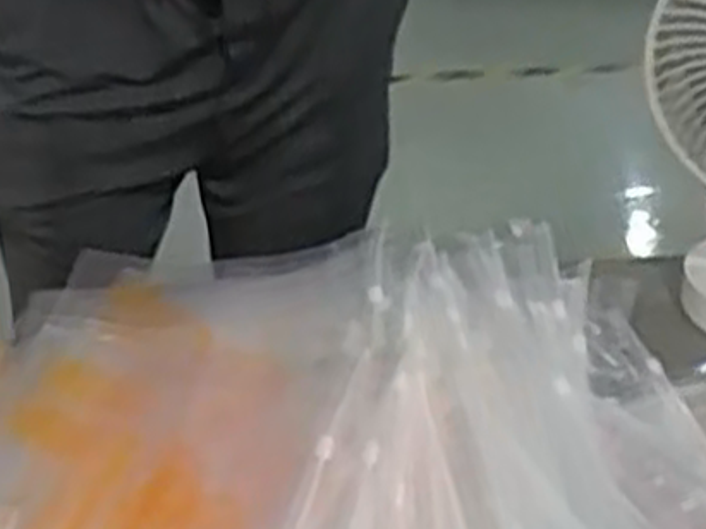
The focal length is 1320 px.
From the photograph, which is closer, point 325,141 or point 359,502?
point 359,502

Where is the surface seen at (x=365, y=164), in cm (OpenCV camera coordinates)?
(1.2, -9.7, 127.1)

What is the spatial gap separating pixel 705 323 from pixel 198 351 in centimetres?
30.6

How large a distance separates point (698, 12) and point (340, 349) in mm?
281

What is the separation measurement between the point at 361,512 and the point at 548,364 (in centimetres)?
12.8

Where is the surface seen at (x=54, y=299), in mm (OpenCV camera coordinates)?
(-185, 21, 831)

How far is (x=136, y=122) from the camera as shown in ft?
3.842

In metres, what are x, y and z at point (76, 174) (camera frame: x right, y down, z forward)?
(-0.247, -0.081, 1.196)

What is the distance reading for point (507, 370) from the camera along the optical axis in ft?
2.291

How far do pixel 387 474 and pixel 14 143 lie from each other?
64.9 centimetres

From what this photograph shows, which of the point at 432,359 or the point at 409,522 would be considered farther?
the point at 432,359

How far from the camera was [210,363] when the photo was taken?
0.765m

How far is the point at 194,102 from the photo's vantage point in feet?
3.828

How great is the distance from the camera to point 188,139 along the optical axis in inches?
46.49

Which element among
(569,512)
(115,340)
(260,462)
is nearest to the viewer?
(569,512)

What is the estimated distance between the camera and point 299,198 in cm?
128.7

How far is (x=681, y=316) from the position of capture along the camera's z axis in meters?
0.791

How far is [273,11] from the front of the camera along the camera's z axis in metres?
1.111

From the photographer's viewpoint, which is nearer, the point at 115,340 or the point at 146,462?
the point at 146,462

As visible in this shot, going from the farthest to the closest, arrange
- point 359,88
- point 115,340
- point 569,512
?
1. point 359,88
2. point 115,340
3. point 569,512

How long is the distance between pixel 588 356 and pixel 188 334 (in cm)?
23.8

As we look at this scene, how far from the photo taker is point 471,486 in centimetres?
63.4

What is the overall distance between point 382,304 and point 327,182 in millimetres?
525
